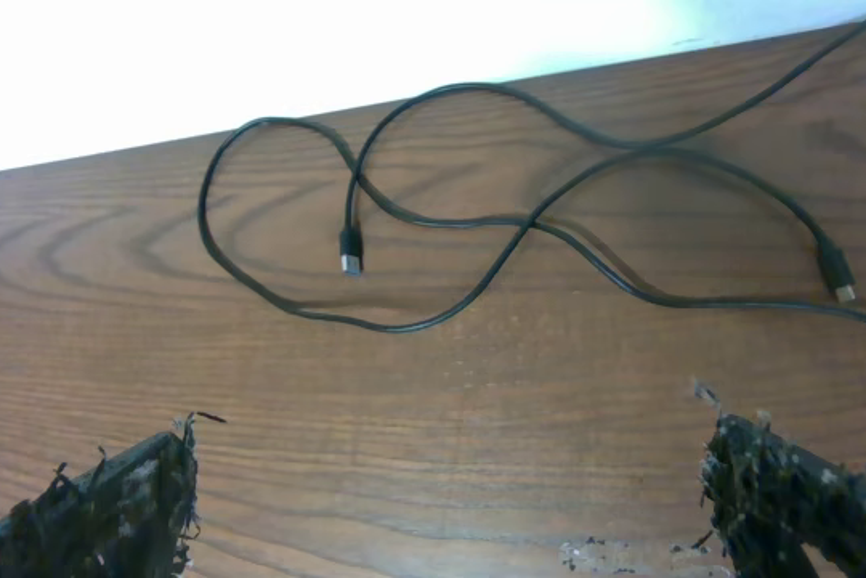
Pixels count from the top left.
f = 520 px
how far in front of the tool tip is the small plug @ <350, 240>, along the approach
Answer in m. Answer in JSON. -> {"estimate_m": 0.276}
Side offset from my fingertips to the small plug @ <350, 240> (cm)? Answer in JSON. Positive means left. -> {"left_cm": 6.0}
